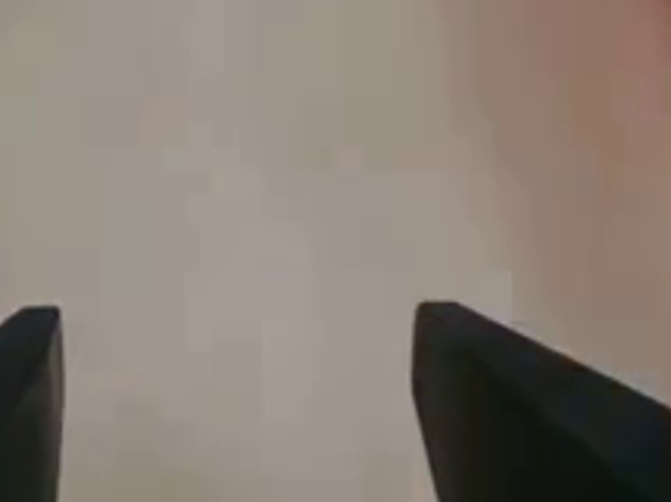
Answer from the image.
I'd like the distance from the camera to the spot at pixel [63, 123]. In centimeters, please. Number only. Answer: 24.9
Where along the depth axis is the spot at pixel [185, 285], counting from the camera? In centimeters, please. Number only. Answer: 24.6
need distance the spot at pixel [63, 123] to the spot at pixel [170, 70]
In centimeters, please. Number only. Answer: 3.1
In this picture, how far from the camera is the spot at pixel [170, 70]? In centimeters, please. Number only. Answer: 25.8
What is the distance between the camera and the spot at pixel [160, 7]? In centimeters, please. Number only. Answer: 26.1
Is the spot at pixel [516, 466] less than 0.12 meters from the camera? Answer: Yes.
